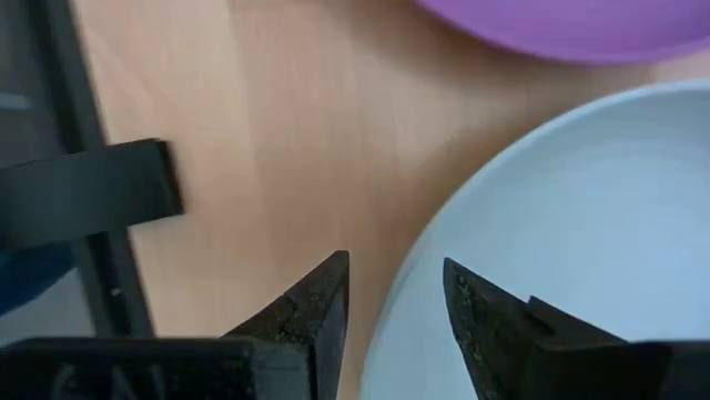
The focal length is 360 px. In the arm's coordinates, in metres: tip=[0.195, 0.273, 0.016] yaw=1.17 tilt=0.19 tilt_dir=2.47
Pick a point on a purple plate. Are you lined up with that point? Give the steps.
Purple plate: at (575, 31)
Where the gripper would land: (382, 243)
Gap right in the picture ≈ 0.060 m
Gap up in the picture ≈ 0.071 m
Picture right, in the arm's axes = (cos(yaw), sin(yaw)) = (cos(1.17), sin(1.17)) = (0.390, 0.921)
Picture up, in the arm's axes = (-sin(yaw), cos(yaw)) = (-0.921, 0.390)
Move = gap right × picture right + gap up × picture up = 0.060 × (0.390, 0.921) + 0.071 × (-0.921, 0.390) = (-0.042, 0.083) m
New position = tip + move = (0.195, 0.273) + (-0.042, 0.083) = (0.153, 0.356) m
Length of the move = √((-0.042)² + 0.083²) = 0.093 m
Lined up (within 0.02 m)? 0.093 ≥ 0.02, so no
